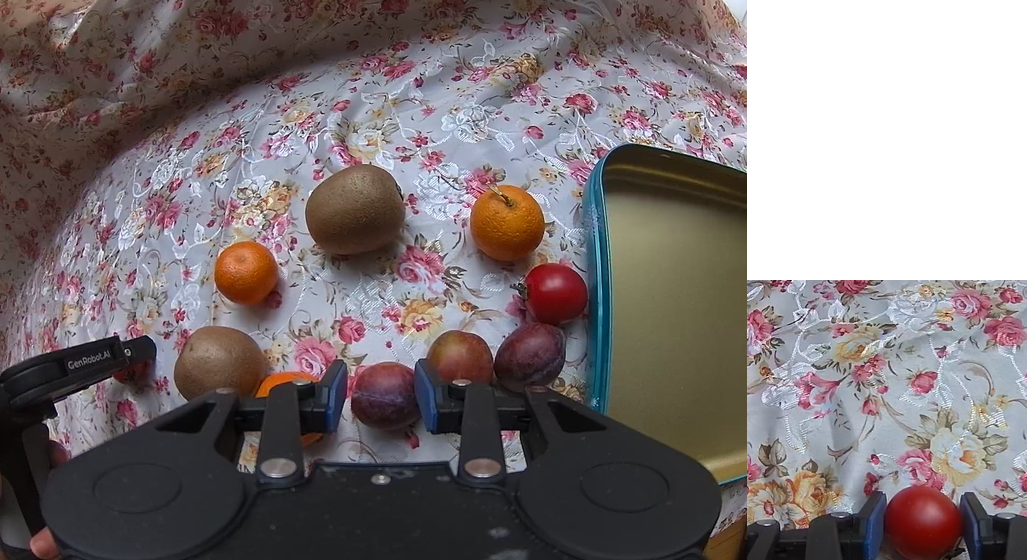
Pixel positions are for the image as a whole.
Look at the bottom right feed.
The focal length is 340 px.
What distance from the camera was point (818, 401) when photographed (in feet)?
0.614

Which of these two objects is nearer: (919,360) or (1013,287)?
(919,360)

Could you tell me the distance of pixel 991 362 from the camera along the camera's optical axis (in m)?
0.194

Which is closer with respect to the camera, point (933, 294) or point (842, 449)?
point (842, 449)

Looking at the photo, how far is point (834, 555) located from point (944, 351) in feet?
0.485

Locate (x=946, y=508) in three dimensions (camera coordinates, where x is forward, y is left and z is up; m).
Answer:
(0.131, -0.023, -0.035)

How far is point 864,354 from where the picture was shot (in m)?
0.196

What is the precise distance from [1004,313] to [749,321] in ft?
0.557

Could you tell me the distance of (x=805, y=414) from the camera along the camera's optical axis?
0.184 m

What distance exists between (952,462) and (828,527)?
0.094 m

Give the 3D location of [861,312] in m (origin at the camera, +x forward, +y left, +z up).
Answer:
(0.211, 0.017, 0.069)

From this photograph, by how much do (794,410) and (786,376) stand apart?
0.024 m

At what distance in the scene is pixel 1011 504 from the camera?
0.163m

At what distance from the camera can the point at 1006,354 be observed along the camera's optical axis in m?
0.196

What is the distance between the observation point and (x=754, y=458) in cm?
17.5

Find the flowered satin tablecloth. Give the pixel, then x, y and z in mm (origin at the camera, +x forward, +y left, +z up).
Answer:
(876, 362), at (194, 6, 33)

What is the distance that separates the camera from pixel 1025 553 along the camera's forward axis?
7.5 centimetres

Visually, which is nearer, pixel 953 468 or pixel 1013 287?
pixel 953 468
